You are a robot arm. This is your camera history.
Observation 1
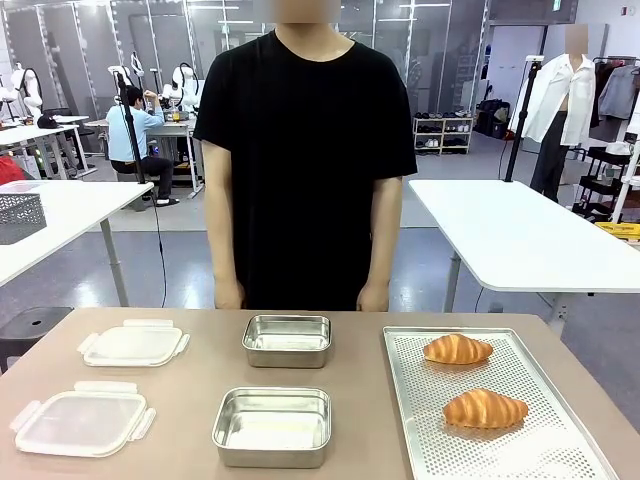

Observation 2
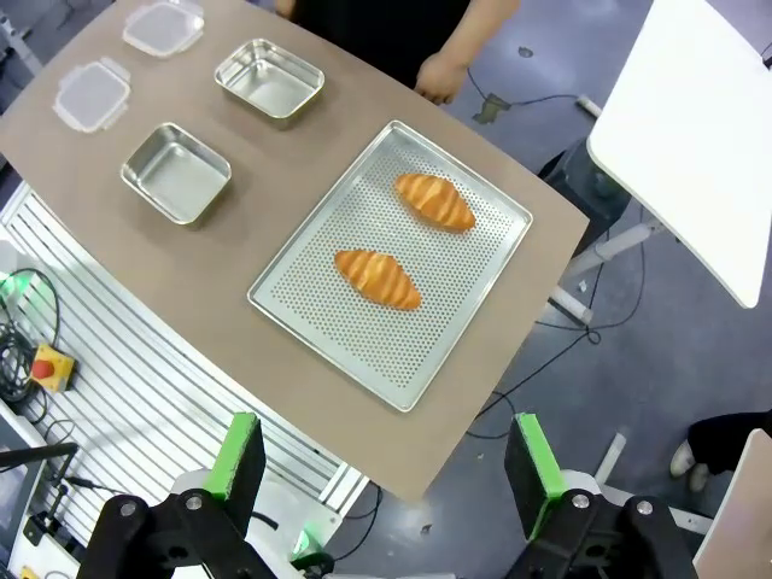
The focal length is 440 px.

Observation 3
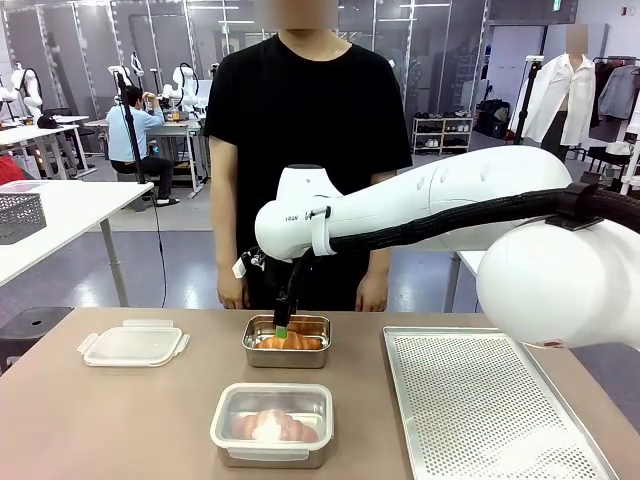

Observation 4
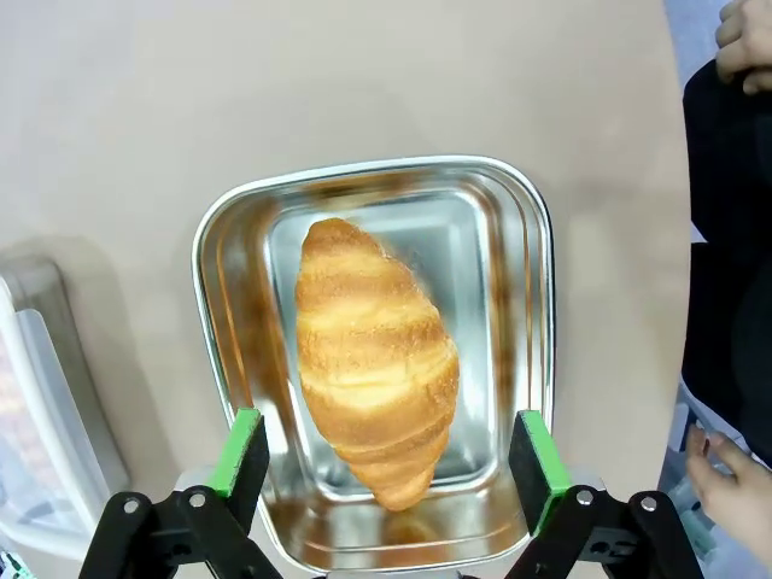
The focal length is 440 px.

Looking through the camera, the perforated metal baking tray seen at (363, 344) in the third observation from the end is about six hundred sixty-five millimetres away.
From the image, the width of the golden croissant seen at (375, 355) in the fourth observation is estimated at sixty-six millimetres.
